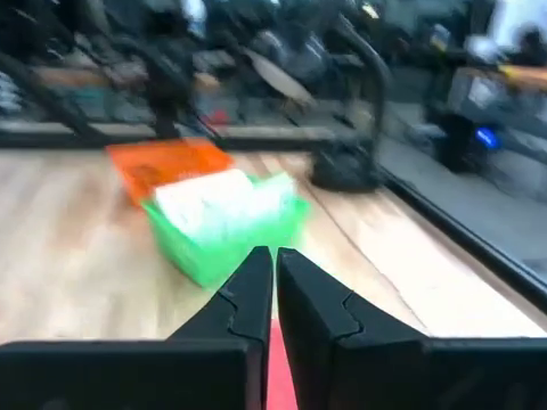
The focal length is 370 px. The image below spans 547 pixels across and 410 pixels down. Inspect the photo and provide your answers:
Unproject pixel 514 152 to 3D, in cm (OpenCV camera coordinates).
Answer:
(198.7, -43.9, 318.9)

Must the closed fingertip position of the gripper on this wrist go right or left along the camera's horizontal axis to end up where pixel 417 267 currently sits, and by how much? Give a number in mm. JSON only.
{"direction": "right", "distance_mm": 159}

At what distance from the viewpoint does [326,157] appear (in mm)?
666

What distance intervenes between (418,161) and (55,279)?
3.57 meters

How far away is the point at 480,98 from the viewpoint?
3.33 metres

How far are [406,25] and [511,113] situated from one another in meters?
1.63

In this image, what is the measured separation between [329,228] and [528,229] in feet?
8.24

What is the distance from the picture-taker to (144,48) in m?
0.49

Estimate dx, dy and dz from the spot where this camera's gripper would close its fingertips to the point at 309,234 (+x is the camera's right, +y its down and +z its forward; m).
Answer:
(0.042, 0.018, 0.361)

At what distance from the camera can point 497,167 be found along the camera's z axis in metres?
3.30

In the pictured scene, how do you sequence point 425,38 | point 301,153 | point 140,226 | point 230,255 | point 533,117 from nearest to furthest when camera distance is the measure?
point 230,255
point 140,226
point 301,153
point 533,117
point 425,38

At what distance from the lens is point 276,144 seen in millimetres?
760

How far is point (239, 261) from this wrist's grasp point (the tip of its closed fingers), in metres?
0.27

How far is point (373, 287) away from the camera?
1.261 feet

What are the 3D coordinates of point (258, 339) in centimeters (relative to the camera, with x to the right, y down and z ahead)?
(-0.2, 2.1, 5.7)

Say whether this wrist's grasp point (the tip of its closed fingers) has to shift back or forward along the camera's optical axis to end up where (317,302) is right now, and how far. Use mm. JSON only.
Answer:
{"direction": "back", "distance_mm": 38}

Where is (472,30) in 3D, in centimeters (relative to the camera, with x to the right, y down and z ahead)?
(190.8, -168.5, 367.3)

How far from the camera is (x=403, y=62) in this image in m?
4.26

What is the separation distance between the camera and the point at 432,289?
1.284 feet

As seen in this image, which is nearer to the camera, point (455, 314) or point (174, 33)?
point (455, 314)

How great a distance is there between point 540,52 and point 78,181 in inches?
147.33

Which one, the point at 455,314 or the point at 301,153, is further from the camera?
the point at 301,153

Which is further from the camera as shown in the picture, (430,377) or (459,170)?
(459,170)

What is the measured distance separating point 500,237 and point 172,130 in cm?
229.9

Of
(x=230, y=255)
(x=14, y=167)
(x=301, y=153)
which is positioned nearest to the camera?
(x=230, y=255)

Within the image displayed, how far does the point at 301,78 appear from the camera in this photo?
54.3 centimetres

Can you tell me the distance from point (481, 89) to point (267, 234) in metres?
3.60
